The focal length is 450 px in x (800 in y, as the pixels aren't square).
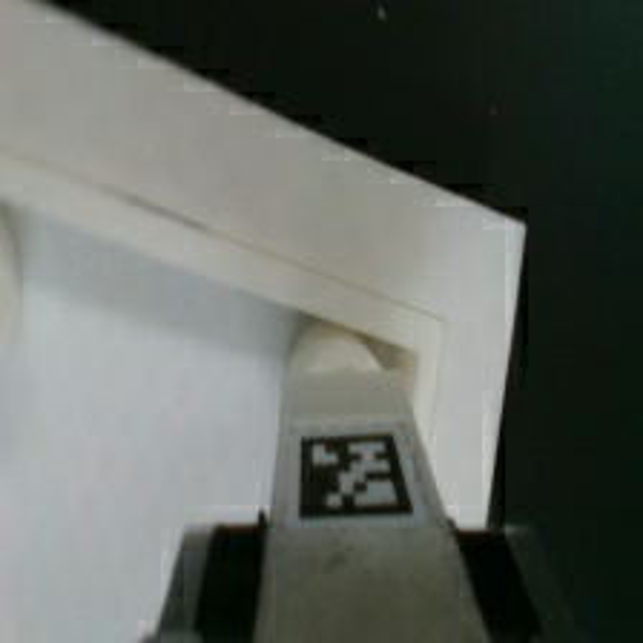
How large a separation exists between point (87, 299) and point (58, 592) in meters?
0.056

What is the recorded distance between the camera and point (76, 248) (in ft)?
0.468

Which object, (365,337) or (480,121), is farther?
(480,121)

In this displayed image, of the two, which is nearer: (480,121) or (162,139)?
(162,139)

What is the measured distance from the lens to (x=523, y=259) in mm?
164

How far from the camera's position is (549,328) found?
0.168m

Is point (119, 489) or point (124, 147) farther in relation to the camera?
point (119, 489)

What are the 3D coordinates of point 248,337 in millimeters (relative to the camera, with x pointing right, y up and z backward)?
(-26, -4, -152)

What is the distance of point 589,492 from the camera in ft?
0.577

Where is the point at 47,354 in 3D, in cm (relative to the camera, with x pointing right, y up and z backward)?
(-8.8, -0.7, -14.4)

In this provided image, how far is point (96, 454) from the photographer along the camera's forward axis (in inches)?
5.85

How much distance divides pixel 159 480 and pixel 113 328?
0.105 feet

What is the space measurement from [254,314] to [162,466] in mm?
42

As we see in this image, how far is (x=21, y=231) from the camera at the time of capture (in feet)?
0.458

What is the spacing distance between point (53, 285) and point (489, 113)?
147mm

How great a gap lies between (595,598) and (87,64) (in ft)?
0.671

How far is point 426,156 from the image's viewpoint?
15.6 centimetres

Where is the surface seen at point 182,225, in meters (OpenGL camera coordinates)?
(-0.038, 0.014, -0.120)

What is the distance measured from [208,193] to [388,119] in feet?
0.213

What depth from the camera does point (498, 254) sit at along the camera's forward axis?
133 mm

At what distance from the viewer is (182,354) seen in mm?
150
